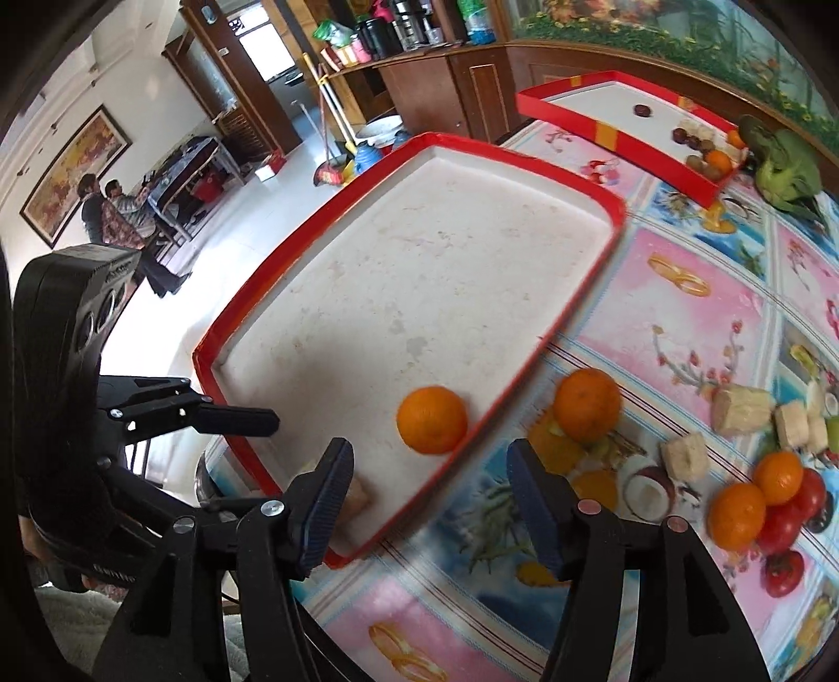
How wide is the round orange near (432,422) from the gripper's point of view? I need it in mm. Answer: Roughly 35mm
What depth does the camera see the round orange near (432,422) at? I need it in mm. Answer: Roughly 151mm
